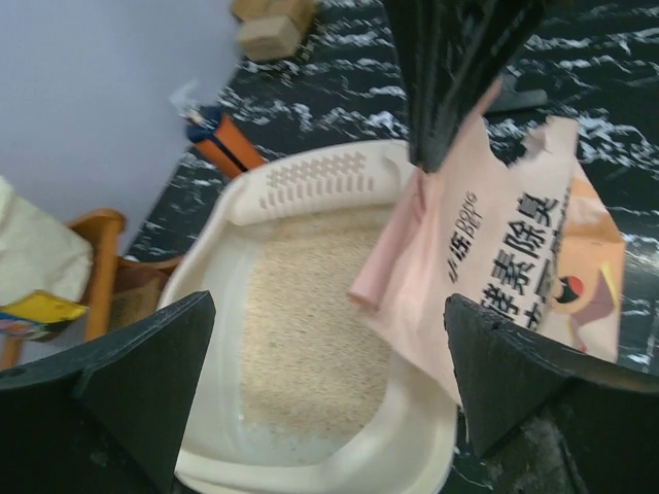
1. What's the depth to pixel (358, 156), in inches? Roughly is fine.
17 inches
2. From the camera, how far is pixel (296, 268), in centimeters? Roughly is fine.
50 centimeters
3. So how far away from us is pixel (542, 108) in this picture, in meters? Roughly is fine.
0.48 meters
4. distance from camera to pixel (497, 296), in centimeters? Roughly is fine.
23 centimeters
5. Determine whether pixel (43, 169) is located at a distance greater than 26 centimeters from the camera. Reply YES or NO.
YES
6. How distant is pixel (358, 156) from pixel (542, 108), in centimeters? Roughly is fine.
24 centimeters
